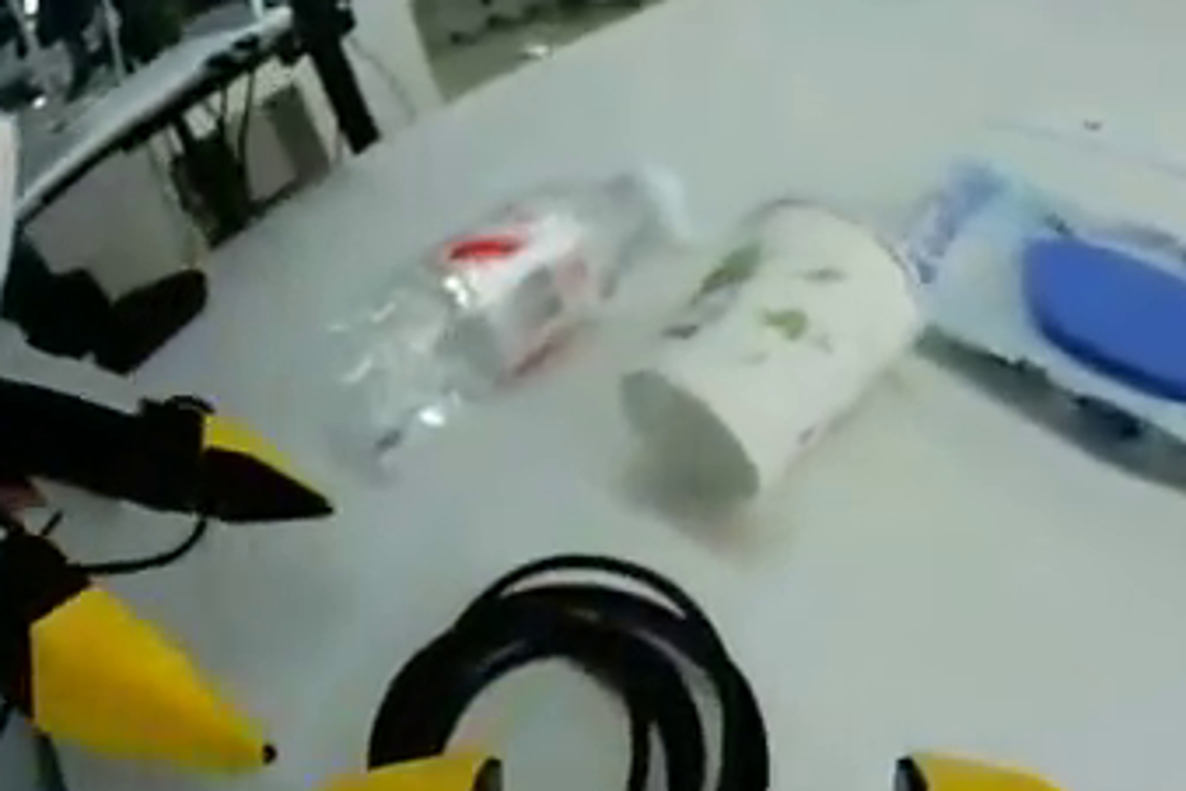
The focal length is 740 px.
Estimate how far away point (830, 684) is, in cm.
18.3
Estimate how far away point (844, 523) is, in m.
0.219
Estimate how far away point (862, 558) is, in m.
0.208
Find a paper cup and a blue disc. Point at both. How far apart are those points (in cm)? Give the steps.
Paper cup: at (792, 327), depth ≈ 20.6 cm
Blue disc: at (1173, 337), depth ≈ 22.5 cm
Difference across the image ≈ 14.8 cm
Depth difference = 22.5 - 20.6 = 1.9 cm
Total distance = √(difference across the image² + depth difference²) = √(14.8² + 1.9²) = 14.9 cm
